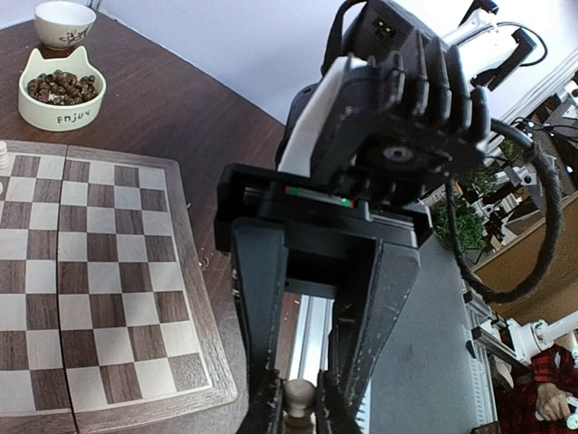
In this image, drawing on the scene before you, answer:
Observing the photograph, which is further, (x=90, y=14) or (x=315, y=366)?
(x=90, y=14)

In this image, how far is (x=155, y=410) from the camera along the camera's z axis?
0.19 metres

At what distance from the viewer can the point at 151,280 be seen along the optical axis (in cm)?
25.5

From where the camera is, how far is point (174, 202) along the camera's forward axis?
323 mm

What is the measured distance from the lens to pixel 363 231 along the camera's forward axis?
4.83 inches

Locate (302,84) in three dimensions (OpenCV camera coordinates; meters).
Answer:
(0.011, -0.323, 0.645)

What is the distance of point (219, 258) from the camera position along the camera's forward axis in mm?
349

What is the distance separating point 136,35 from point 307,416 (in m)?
0.75

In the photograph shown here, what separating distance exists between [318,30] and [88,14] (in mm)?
465

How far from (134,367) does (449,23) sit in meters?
0.76

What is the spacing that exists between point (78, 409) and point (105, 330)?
0.227 feet

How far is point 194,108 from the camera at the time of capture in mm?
493

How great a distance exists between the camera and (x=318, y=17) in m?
0.54

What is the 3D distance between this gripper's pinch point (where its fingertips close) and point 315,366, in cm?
26.9

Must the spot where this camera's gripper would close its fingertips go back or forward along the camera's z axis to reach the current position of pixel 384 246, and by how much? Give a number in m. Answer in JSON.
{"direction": "forward", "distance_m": 0.027}

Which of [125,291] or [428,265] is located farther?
[428,265]

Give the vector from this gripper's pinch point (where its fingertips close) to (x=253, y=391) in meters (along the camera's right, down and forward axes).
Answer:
(-0.017, 0.007, 0.006)

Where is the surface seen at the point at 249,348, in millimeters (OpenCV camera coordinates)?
(-17, 44, 103)

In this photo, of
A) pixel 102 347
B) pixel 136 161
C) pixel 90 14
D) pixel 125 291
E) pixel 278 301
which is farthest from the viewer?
pixel 90 14

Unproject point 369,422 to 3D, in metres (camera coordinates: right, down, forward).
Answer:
(0.092, 0.248, 0.322)

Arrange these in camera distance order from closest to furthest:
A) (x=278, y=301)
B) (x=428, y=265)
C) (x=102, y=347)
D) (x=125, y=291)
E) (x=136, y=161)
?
(x=278, y=301)
(x=102, y=347)
(x=125, y=291)
(x=136, y=161)
(x=428, y=265)

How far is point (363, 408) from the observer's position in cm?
33.2

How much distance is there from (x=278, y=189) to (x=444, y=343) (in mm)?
569

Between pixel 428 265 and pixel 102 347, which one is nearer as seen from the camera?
pixel 102 347

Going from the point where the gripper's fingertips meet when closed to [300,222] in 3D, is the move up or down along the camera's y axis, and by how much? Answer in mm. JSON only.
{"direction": "up", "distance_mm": 54}

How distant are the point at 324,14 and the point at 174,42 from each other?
1.189 feet

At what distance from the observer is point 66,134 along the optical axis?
11.74 inches
